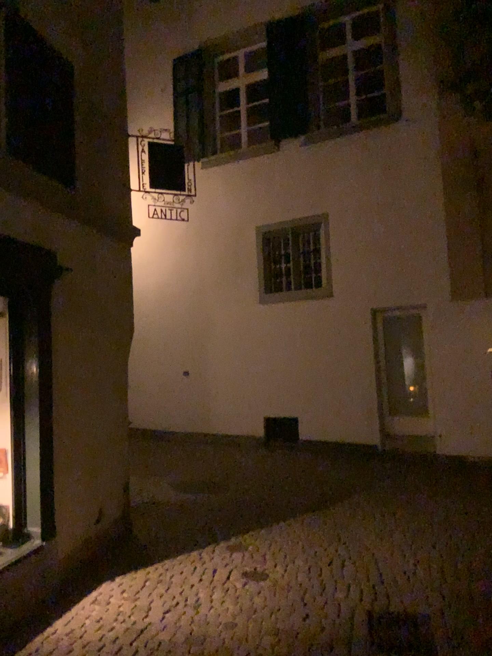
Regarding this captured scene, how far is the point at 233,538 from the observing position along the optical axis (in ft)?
15.7

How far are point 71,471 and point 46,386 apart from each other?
748 mm

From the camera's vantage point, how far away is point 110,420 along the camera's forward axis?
4.89 metres

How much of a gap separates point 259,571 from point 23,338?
2.45 metres

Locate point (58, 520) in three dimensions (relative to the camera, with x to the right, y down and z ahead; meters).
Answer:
(-1.34, 1.44, 3.92)

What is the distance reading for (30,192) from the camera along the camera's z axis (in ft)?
12.6

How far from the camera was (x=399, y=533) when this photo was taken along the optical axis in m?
4.80

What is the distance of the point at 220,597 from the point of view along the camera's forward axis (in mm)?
3725

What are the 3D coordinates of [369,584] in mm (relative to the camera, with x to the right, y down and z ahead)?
(890, 1889, 3900)

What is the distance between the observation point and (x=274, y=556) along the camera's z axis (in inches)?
173

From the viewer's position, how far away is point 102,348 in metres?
4.82

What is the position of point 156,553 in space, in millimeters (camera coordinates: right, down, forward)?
(-736, 1932, 4516)

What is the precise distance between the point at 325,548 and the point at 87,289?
2.94 meters

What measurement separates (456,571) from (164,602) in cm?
217

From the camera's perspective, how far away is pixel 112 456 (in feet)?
16.1

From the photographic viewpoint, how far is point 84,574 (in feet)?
13.4
